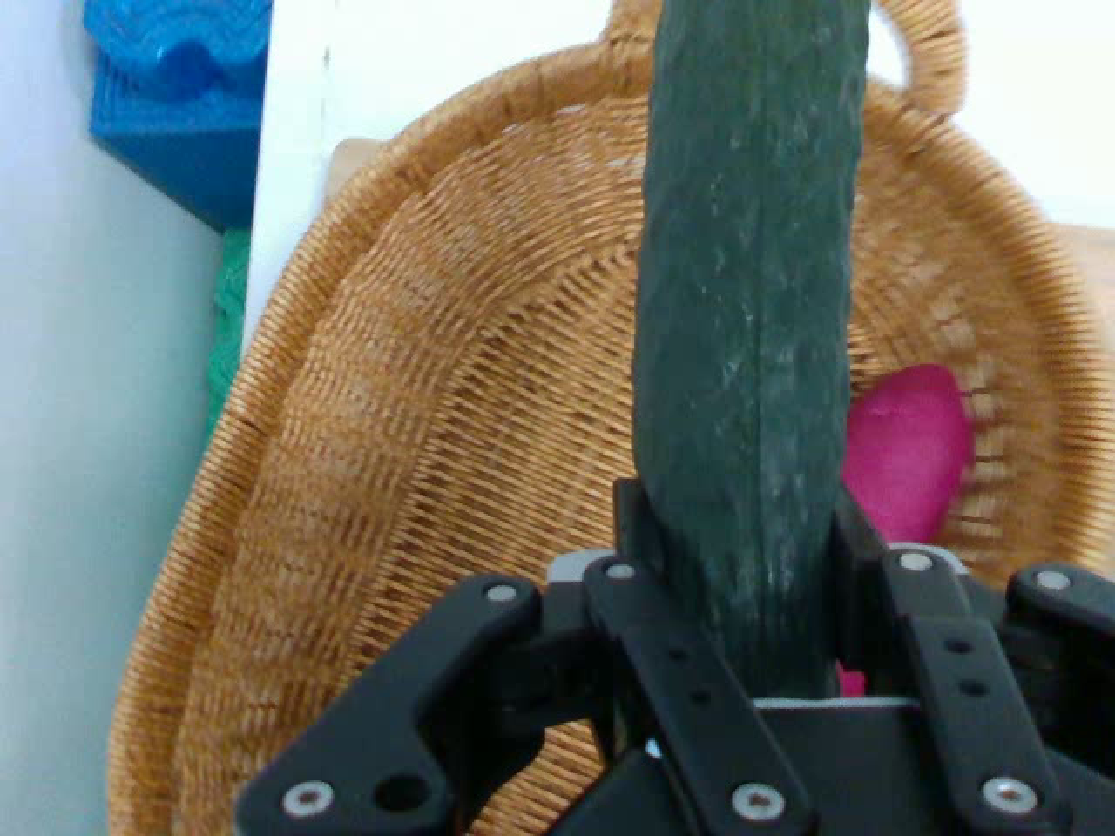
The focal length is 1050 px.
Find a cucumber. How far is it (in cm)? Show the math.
Position in the image: (750, 312)
Endpoints: (636, 337), (845, 349)
Size in the image = √((845 − 636)² + (349 − 337)²) = 209 px
Physical size ≈ 3.3 cm
Distance from the camera = focal length × physical size ÷ size in the image = 1050 × 3.3 ÷ 209 = 16.6 cm
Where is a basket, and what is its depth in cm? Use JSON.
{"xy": [399, 453], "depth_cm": 38.5}
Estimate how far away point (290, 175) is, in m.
0.436
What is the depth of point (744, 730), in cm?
10.4
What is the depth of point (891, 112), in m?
0.317
